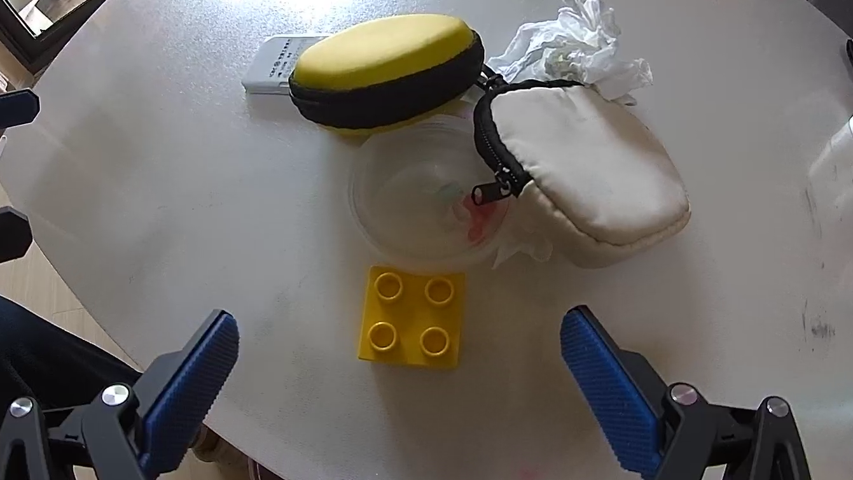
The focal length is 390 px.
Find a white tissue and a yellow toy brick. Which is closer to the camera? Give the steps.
White tissue: at (578, 45), depth ≈ 14.7 cm
Yellow toy brick: at (412, 318), depth ≈ 11.9 cm
Depths: 11.9 < 14.7
Closer: yellow toy brick
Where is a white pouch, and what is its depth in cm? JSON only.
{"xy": [578, 160], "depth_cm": 11.8}
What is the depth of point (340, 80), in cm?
12.7
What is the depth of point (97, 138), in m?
0.203
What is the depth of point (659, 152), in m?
0.130
